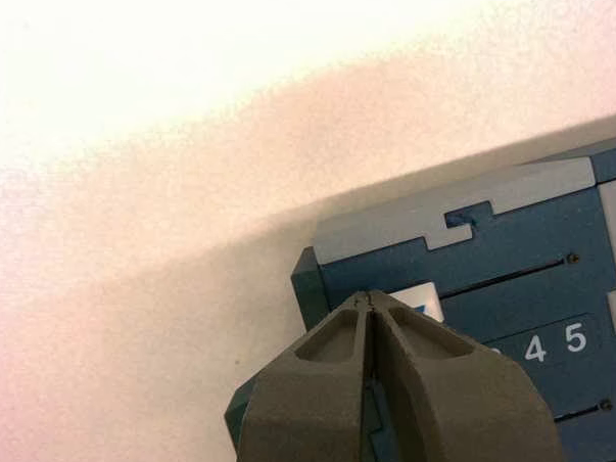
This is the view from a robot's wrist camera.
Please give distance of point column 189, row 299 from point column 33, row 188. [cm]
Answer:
About 10.0 cm.
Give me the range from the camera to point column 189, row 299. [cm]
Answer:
Maybe 24.3 cm.
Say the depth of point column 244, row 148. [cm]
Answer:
Roughly 23.5 cm.
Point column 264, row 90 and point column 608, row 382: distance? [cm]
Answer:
approx 20.0 cm
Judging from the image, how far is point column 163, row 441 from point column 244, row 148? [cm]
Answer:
About 16.7 cm, straight-line.
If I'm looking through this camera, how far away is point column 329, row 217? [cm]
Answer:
I'd estimate 23.5 cm.
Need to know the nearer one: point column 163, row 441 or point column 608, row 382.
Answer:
Point column 608, row 382 is nearer.
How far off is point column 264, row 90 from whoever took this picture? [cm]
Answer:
Roughly 23.2 cm from the viewpoint.
